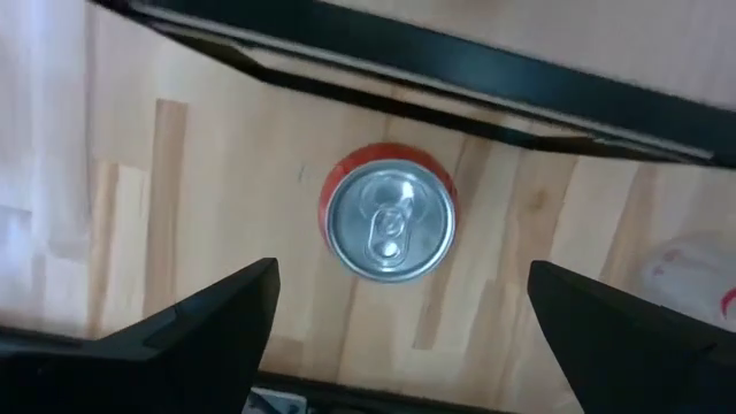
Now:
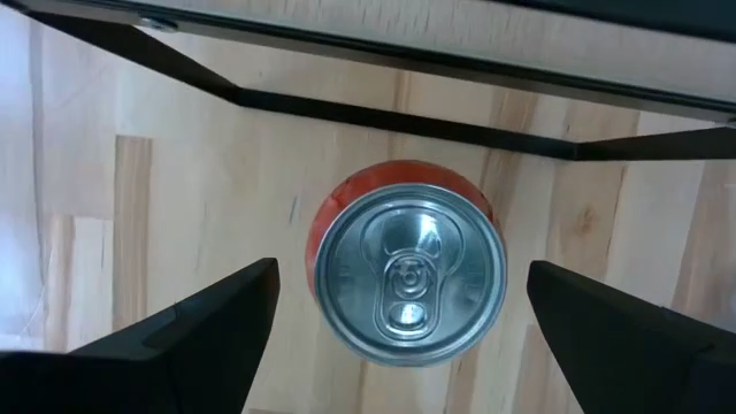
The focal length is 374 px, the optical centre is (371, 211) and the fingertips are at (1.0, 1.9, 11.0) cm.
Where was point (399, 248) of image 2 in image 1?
[385, 202]
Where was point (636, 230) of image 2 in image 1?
[579, 212]
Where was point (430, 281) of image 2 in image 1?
[404, 226]
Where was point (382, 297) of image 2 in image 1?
[370, 235]
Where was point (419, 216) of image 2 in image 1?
[400, 182]
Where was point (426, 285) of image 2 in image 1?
[400, 229]
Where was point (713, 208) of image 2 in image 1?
[641, 200]
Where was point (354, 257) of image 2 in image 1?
[353, 208]
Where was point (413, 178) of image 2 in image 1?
[401, 155]
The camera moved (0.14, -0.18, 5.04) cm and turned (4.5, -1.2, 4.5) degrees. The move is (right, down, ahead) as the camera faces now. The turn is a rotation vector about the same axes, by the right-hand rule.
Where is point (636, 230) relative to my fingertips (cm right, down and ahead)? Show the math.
Match in image 1: (579, 212)
Lens distortion: small
Without the rotation = (579, 212) rotated by (-4.5, 1.2, -4.5) degrees = (590, 225)
Shift in x = 590 - 636 = -46 px
Pixels from centre = 590 - 371 = 219 px
Depth = (focal length * move right - pixels from centre * move ahead) / shift = (374 * 0.14 - 219 * 5.04) / (-46) = (52.36 - 1103.76) / (-46) = -1051.4 / (-46) = 22.9 cm
Right of the camera ~ 16.5 cm
Down from the camera ~ 1.2 cm
Offset = (right, down, depth) - fingertips = (16.5, 1.2, 22.9) - (1.0, 1.9, 11.0) = (15.5, -0.7, 11.9) cm
Between the fingers? no
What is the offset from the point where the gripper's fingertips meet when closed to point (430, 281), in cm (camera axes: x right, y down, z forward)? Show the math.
Match in image 1: (404, 226)
Lens distortion: small
Without the rotation = (404, 226) rotated by (-4.5, 1.2, -4.5) degrees = (414, 253)
Shift in y = 253 - 281 = -28 px
Pixels from centre = 253 - 211 = 42 px
Depth = (focal length * move down - pixels from centre * move ahead) / shift = (374 * (-0.18) - 42 * 5.04) / (-28) = (-67.32 - 211.68) / (-28) = -279 / (-28) = 10.0 cm
Right of the camera = (x - centre x) * depth / focal length = (430 - 371) * 10.0 / 374 = 1.6 cm
Down from the camera = (y - centre y) * depth / focal length = (281 - 211) * 10.0 / 374 = 1.9 cm
Offset = (right, down, depth) - fingertips = (1.6, 1.9, 10.0) - (1.0, 1.9, 11.0) = (0.6, 0.0, -1.0) cm
Between the fingers? yes
